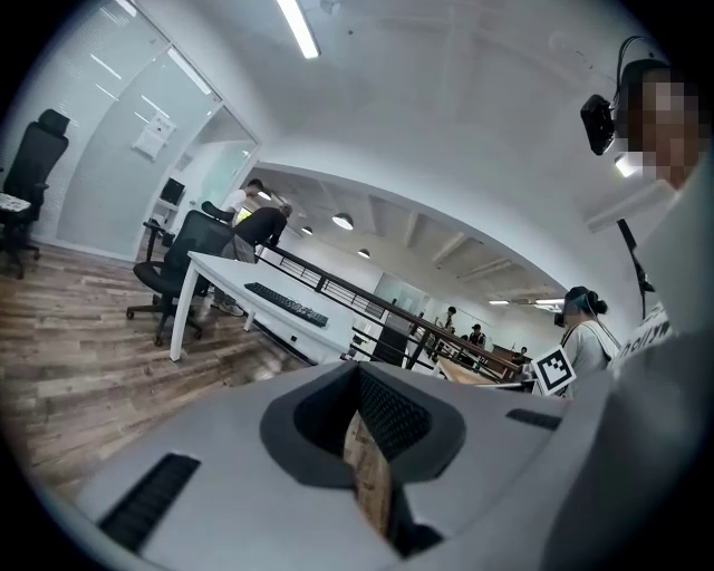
If you stretched a string from the point at (491, 216) straight to the keyboard @ (286, 303), how long would it be? Roughly is fine. Don't use digits.
Answer: six feet
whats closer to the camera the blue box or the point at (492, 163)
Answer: not in frame
